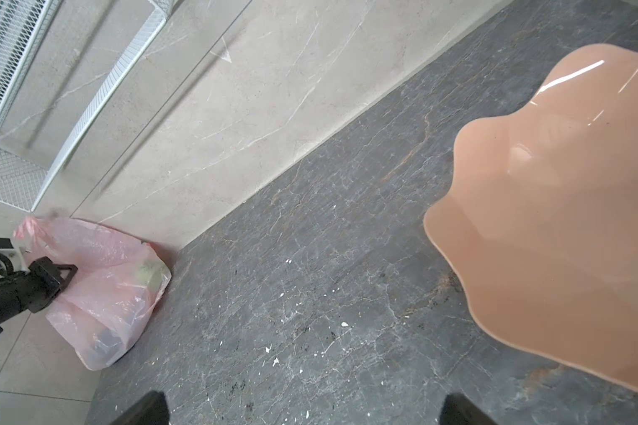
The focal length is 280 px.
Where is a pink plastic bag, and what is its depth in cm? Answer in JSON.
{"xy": [112, 288], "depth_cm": 63.5}
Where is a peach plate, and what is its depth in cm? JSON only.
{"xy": [595, 211], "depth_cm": 23.2}
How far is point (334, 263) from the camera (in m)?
0.390
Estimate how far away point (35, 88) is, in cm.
46.4
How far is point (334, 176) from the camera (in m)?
0.475
